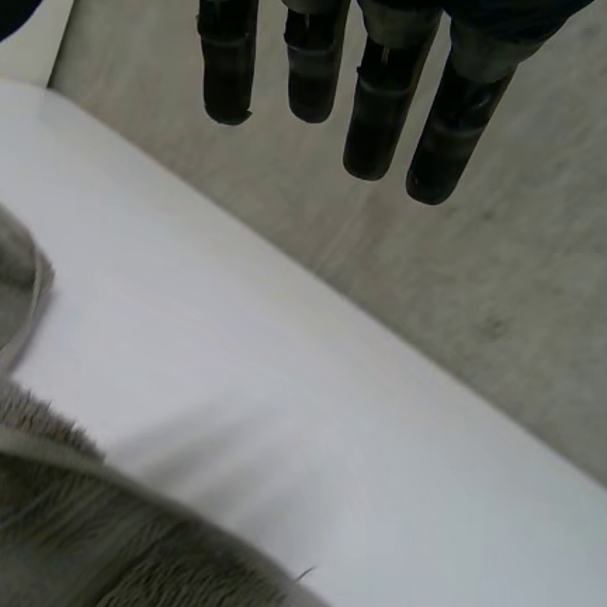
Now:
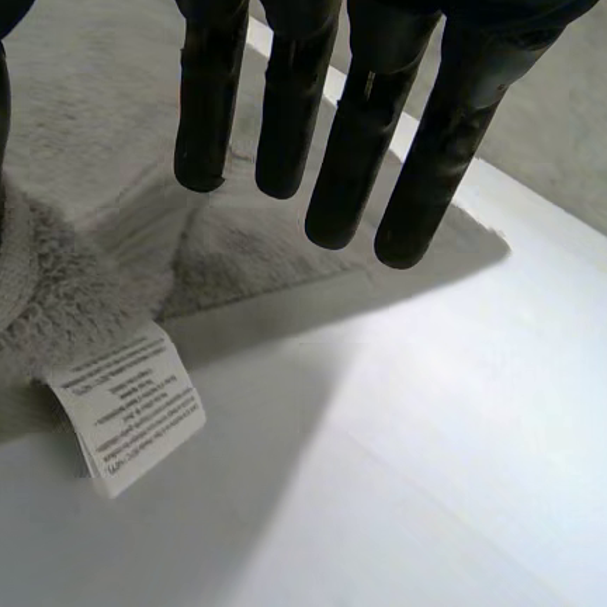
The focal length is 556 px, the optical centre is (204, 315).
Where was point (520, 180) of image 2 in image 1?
[587, 472]
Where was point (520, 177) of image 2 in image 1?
[587, 469]
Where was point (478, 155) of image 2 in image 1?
[540, 439]
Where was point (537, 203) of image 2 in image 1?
out of view
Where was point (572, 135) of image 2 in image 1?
out of view
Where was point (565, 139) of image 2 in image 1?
out of view
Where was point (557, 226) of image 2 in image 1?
out of view
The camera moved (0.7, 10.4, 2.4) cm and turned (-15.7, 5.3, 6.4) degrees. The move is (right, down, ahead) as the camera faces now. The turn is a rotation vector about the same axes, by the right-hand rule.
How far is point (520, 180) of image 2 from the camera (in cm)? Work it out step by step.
In image 1: (587, 472)
Lens distortion: too large to triangulate
Estimated depth: about 60.4 cm
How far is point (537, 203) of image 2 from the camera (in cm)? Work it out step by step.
In image 1: out of view, so can't triangulate
Estimated depth: about 57.1 cm
